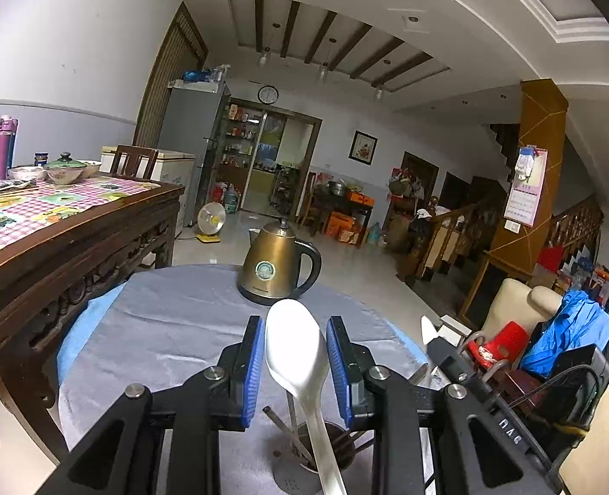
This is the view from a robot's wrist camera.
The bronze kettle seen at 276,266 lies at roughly 2 feet from the camera.
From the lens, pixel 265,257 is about 2 feet away.
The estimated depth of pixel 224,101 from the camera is 9 feet.
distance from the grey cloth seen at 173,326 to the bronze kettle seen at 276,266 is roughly 1 foot
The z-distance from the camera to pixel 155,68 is 6 feet.
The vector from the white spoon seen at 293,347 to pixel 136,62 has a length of 8 feet.
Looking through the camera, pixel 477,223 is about 10 feet away.
